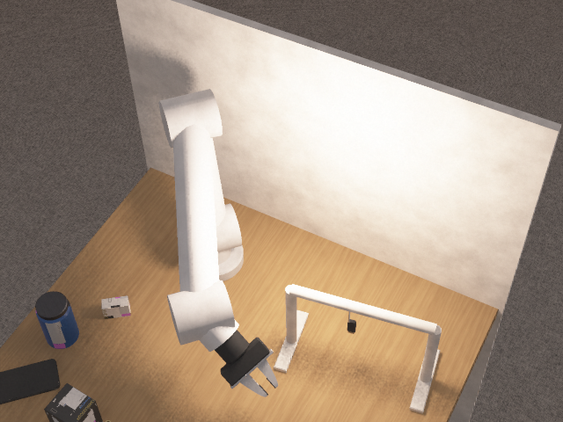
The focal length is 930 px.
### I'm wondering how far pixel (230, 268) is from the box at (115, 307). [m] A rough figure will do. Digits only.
0.3

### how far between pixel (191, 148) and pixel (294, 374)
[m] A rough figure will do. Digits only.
0.5

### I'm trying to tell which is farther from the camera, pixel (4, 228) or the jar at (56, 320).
pixel (4, 228)

